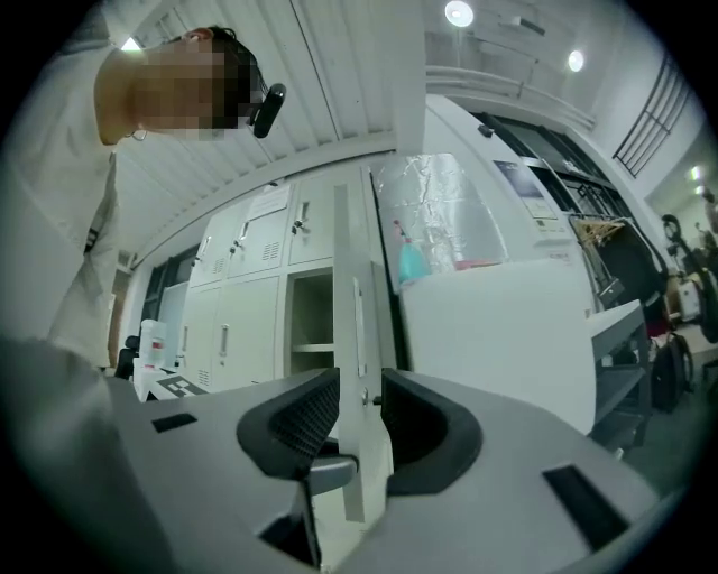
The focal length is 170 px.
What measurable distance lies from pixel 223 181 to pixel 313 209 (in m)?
1.878

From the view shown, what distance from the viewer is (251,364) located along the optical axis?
0.420 metres

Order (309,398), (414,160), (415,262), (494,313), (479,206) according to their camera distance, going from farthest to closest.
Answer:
(414,160) > (479,206) > (415,262) > (494,313) > (309,398)

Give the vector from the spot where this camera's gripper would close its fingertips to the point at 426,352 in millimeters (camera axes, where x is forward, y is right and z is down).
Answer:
(197, 137, 76)

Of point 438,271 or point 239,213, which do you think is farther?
point 239,213

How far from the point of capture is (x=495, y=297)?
1.024 feet

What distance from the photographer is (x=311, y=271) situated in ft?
1.599

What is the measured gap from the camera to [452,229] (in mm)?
506

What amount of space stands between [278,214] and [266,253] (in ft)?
0.577

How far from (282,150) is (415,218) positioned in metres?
1.634

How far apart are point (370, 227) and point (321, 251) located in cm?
16.5

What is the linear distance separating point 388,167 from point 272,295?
709 mm

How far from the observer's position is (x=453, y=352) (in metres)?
0.294

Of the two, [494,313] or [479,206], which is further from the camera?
[479,206]

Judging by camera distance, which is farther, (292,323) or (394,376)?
(292,323)

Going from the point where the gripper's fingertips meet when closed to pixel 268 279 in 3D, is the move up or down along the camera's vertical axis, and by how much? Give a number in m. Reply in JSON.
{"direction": "up", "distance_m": 0.073}

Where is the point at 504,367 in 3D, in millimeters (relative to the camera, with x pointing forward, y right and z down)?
(264, 294, 166)

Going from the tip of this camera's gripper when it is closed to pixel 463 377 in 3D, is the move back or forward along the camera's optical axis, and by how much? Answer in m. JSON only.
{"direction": "forward", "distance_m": 0.169}

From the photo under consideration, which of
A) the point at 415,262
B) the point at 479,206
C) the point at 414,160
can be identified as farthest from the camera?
the point at 414,160

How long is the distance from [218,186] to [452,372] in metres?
2.570

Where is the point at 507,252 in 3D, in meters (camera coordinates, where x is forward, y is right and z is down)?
(0.454, 0.491, -0.110)

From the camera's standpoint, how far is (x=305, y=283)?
53.4 cm

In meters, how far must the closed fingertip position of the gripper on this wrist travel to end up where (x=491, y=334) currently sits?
0.336

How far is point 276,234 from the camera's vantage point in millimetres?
562

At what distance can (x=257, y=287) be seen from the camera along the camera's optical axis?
0.503m

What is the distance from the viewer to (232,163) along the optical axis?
4.213ft

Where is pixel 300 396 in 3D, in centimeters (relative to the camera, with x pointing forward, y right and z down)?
(6.8, -2.8, 5.1)
